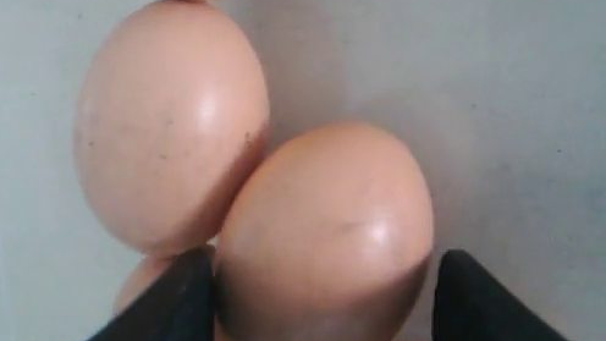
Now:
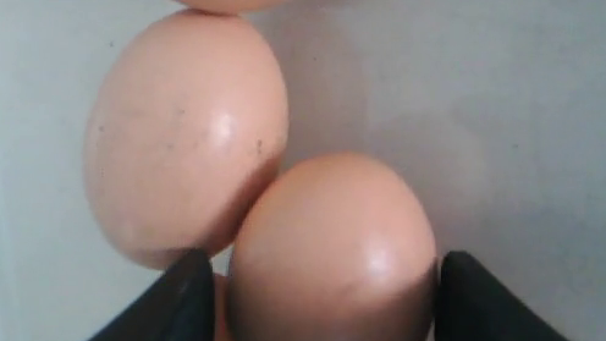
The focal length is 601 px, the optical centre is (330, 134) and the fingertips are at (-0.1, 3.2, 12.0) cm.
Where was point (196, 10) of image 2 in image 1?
out of view
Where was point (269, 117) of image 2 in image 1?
[251, 105]
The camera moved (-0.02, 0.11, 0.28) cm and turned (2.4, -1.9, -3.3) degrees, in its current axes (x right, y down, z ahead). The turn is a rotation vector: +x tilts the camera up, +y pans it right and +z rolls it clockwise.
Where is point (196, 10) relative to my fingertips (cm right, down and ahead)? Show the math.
Match in image 1: out of view, so can't triangulate
Depth: about 12.2 cm
Right of the camera = (x - centre x) * depth / focal length = (196 - 330) * 12.2 / 601 = -2.7 cm
Down from the camera = (y - centre y) * depth / focal length = (10 - 134) * 12.2 / 601 = -2.5 cm
From the fingertips = (right, down, depth) - fingertips = (-2.7, -2.5, 12.2) - (-0.1, 3.2, 12.0) = (-2.6, -5.7, 0.2) cm
Is that point where the fingertips would close? no
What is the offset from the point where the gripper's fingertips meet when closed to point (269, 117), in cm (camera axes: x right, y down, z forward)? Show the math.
Match in image 1: (251, 105)
Lens distortion: small
Corrected for the turn = (251, 105) rotated by (-2.4, 1.9, 3.3) degrees = (272, 126)
Parallax in y = 126 - 117 = 9 px, too small to triangulate
Depth: about 11.8 cm
Right of the camera = (x - centre x) * depth / focal length = (269 - 330) * 11.8 / 601 = -1.2 cm
Down from the camera = (y - centre y) * depth / focal length = (117 - 134) * 11.8 / 601 = -0.3 cm
From the fingertips = (right, down, depth) - fingertips = (-1.2, -0.3, 11.8) - (-0.1, 3.2, 12.0) = (-1.1, -3.5, -0.2) cm
Is that point where the fingertips would close? no
